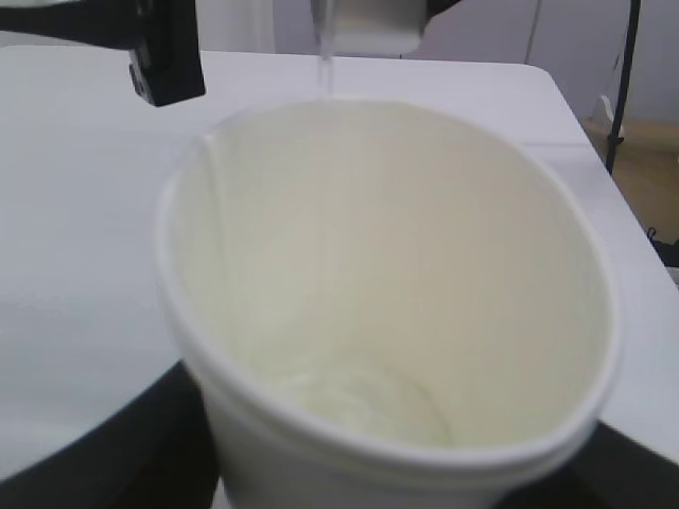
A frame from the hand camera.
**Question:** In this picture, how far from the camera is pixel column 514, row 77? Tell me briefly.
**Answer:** Roughly 47.6 cm.

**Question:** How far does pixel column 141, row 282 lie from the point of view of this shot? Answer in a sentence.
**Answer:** I'd estimate 25.8 cm.

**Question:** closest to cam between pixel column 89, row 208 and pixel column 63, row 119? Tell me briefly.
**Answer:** Should be pixel column 89, row 208.

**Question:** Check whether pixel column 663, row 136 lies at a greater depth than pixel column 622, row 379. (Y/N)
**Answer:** Y.

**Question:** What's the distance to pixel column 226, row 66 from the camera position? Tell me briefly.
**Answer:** Looks like 49.1 cm.

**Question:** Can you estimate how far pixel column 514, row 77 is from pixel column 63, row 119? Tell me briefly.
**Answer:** 37.9 cm or so.

